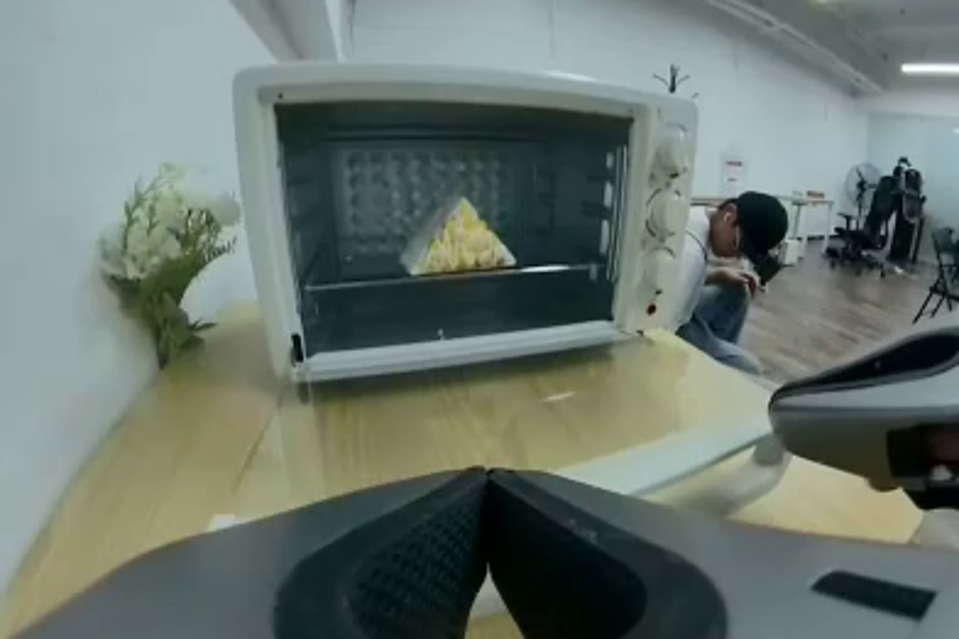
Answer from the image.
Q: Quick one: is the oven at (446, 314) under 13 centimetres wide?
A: Nope.
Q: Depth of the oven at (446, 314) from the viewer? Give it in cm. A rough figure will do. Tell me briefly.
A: 37 centimetres from the camera.
